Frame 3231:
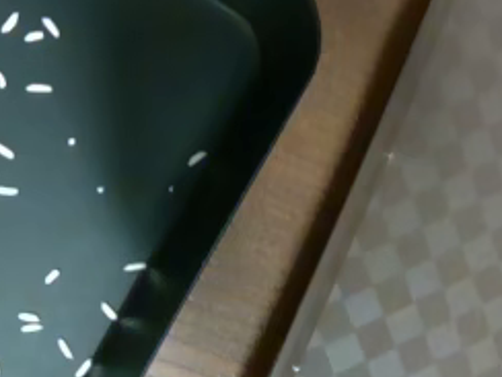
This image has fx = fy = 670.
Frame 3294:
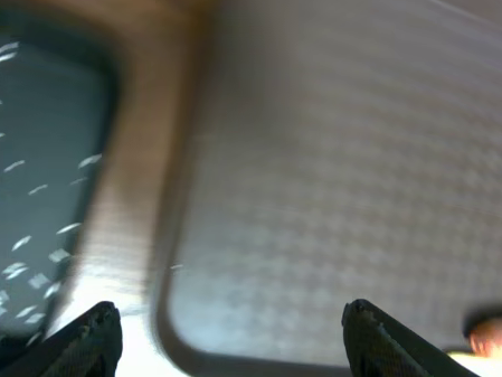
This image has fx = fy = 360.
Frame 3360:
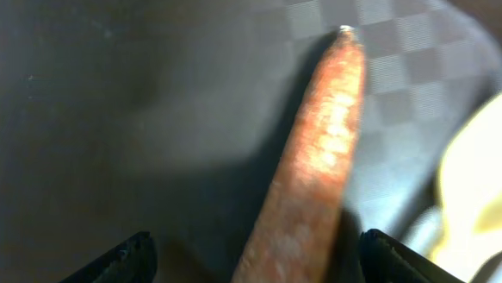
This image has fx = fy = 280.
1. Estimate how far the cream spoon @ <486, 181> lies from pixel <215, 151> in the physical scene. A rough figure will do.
~10 cm
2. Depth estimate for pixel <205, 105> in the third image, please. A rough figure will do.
~10 cm
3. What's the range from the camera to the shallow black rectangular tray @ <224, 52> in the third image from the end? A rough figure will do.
~23 cm
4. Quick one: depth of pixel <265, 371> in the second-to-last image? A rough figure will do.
~24 cm
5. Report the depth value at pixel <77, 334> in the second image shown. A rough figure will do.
~7 cm
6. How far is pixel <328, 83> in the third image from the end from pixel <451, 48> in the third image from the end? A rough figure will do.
~5 cm
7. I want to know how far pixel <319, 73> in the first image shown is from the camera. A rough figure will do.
~24 cm
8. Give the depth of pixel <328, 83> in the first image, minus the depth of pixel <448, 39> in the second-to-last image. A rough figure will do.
-4 cm
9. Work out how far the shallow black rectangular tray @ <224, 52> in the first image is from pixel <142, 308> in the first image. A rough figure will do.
~9 cm
